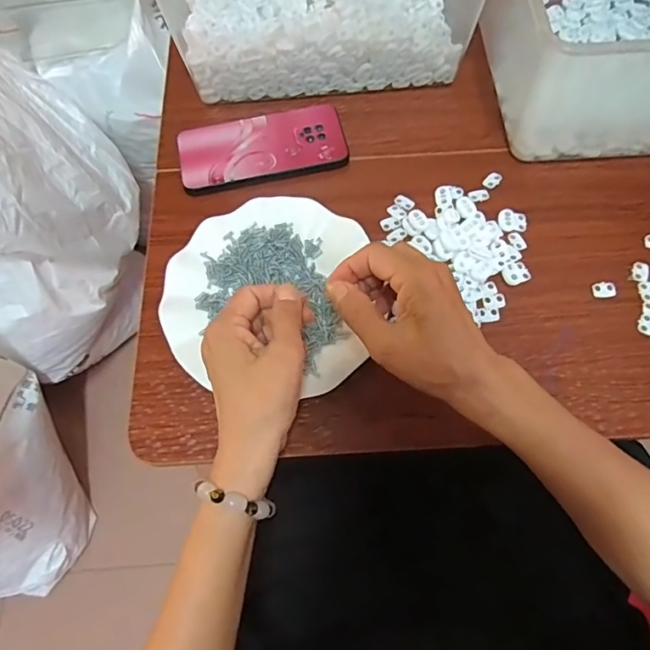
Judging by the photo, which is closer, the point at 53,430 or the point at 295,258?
the point at 295,258

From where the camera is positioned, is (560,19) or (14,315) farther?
(14,315)

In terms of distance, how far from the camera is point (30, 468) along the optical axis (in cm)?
71.8

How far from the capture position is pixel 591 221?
457mm

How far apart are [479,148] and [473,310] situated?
0.178 metres

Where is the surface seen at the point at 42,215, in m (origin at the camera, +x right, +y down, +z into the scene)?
(-0.365, -0.142, 0.641)

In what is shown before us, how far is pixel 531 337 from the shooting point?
41.5 cm

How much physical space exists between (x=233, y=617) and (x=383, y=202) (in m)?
0.359

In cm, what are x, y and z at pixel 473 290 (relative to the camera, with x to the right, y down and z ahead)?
(12.8, -3.0, 42.8)

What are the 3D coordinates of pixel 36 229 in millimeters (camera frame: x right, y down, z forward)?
(-370, -122, 636)

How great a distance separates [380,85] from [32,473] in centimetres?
70.2

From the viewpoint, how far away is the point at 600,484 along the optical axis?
11.78 inches

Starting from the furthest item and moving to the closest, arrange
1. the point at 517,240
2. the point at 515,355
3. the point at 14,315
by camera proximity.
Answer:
the point at 14,315 > the point at 517,240 > the point at 515,355

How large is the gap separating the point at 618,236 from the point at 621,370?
12.9 centimetres

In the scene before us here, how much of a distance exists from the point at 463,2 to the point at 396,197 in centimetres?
24.6

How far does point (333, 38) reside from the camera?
473mm

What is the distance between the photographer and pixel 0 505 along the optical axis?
2.259ft

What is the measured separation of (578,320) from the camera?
1.383 ft

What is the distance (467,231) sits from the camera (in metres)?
0.442

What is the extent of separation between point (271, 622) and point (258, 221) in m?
0.351

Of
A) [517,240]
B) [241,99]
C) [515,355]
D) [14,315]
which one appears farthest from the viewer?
[14,315]

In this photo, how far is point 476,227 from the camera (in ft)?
1.458

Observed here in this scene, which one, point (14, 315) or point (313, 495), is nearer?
point (313, 495)
